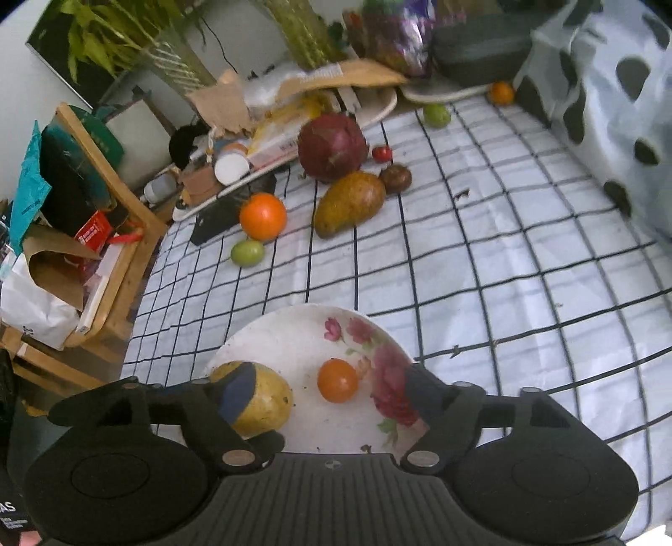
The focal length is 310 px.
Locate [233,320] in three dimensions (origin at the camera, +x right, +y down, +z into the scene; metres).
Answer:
(-0.098, 0.027, 0.305)

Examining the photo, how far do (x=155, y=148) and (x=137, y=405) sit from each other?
41.50 inches

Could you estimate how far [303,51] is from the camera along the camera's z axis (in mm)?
399

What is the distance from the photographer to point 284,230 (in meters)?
0.337

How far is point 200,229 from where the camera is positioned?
0.423m

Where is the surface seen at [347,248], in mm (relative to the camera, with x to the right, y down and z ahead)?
(13, -39, 278)

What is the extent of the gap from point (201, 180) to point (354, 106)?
256mm

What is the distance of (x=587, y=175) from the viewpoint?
0.611 feet

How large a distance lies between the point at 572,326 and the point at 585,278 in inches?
1.47

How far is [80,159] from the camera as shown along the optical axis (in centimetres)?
65.5

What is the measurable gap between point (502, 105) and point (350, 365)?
32.3 cm

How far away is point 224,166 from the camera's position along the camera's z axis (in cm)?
41.5

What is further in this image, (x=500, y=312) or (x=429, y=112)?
(x=429, y=112)

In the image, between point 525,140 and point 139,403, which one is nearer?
point 139,403

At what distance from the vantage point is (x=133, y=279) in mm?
740

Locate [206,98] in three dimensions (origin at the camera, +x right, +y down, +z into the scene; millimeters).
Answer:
(-203, -312, 408)

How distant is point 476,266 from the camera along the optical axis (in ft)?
0.673

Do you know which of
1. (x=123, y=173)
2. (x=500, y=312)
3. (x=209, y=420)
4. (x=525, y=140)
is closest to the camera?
(x=209, y=420)

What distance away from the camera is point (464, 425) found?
0.068 metres

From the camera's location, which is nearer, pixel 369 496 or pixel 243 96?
pixel 369 496

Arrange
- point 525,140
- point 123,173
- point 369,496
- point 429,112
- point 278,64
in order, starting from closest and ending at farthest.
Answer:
1. point 369,496
2. point 525,140
3. point 429,112
4. point 278,64
5. point 123,173

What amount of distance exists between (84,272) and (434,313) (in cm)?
98.5

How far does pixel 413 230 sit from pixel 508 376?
0.461 feet
